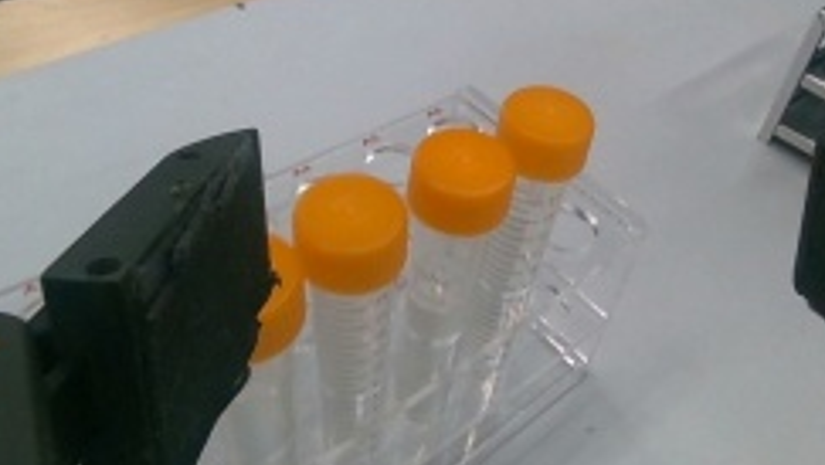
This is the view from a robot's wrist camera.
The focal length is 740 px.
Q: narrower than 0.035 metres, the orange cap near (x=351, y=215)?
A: yes
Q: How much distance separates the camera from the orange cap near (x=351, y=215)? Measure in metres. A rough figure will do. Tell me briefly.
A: Roughly 0.13 metres.
